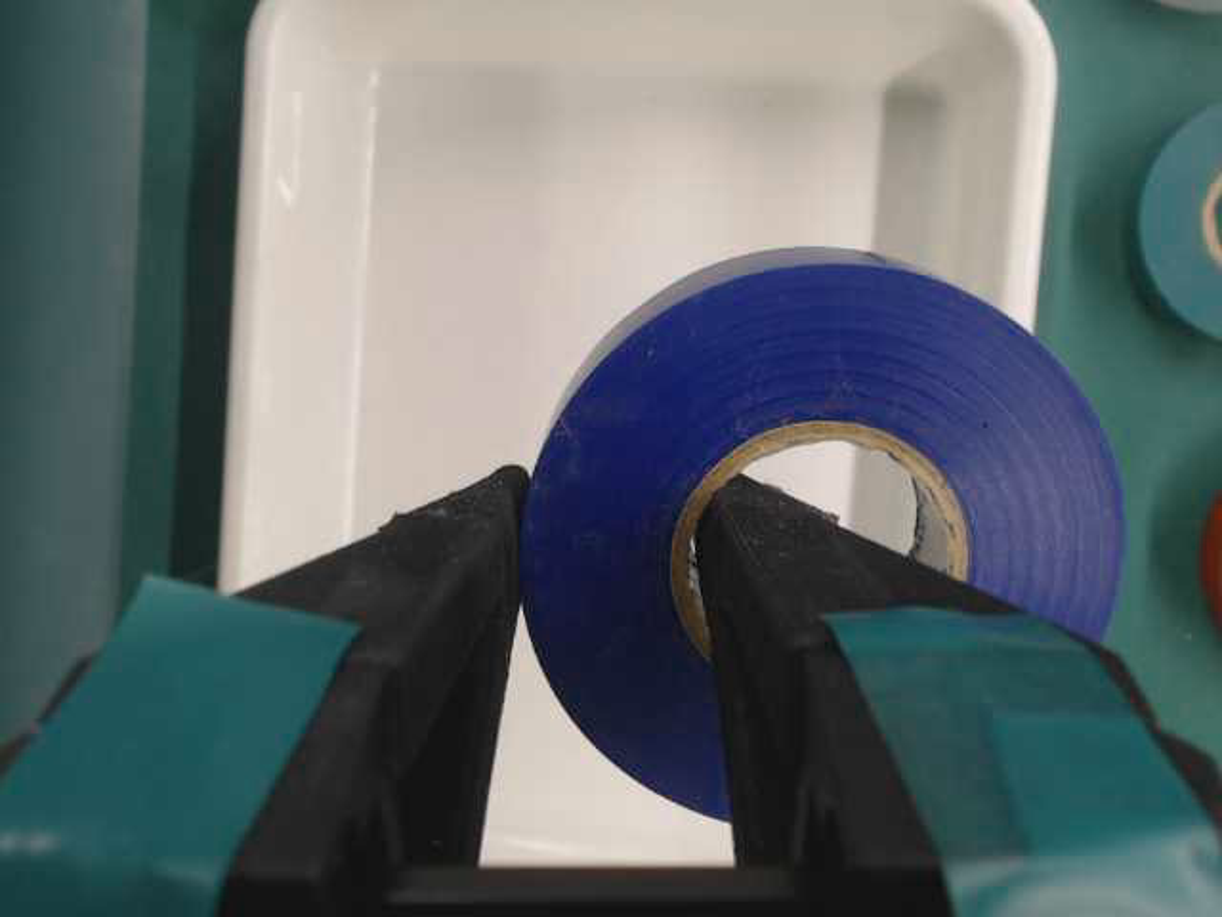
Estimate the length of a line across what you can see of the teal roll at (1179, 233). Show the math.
True size: about 5.3 cm
Edge pixels: (1179, 130), (1179, 316)
Size in pixels = 316 - 130 = 186 px
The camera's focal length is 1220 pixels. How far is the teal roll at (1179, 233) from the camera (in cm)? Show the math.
Depth = focal length * true size / size in pixels = 1220 * 5.3 / 186 = 34.8 cm
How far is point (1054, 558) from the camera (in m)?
0.137
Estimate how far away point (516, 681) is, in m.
0.387
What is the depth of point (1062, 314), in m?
0.363
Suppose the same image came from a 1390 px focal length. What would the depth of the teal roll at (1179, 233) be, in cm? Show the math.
Depth = focal length * true size / size in pixels = 1390 * 5.3 / 186 = 39.6 cm
